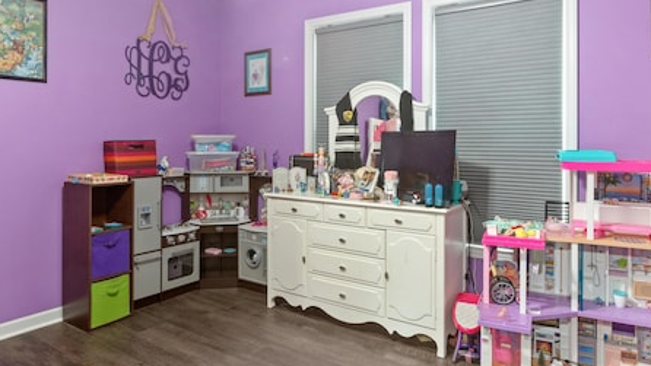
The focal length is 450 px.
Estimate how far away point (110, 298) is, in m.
3.268
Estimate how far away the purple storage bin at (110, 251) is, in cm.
331.0
